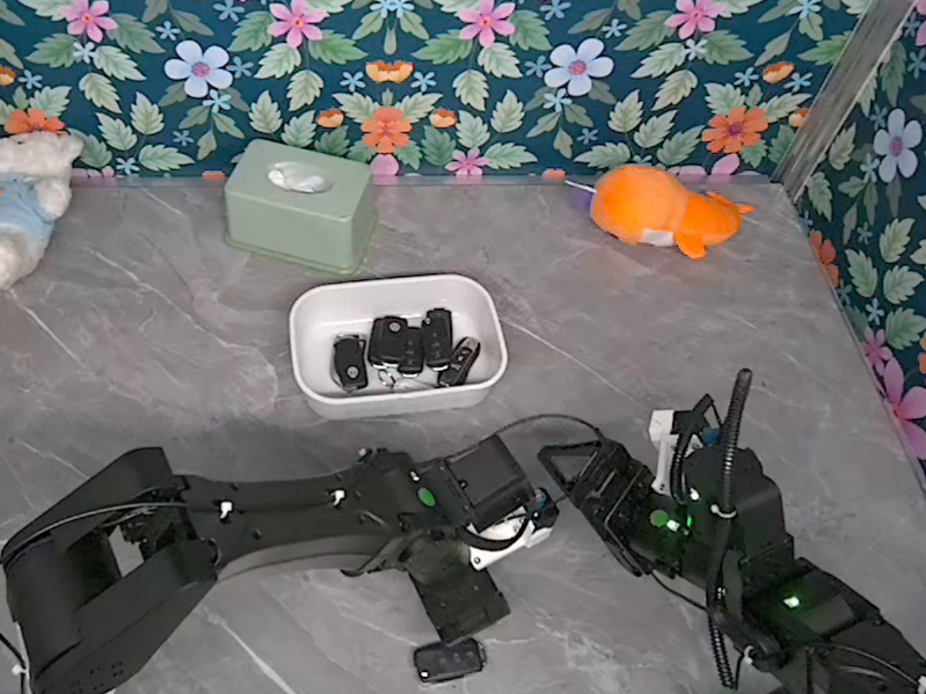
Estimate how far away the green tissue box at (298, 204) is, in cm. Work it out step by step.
Actual span ≈ 19.4 cm
Endpoints: (224, 197), (373, 211)
Apparent span = √((373 - 224)² + (211 - 197)²) = 150 px
Focal length ≈ 850 px
Distance = focal length · actual span / apparent span = 850 · 19.4 / 150 = 109.9 cm
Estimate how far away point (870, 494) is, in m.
0.933
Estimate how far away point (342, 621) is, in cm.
85.1
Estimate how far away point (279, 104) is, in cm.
116.7
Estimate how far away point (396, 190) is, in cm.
122.3
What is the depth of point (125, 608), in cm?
45.6
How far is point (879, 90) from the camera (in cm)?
107.3
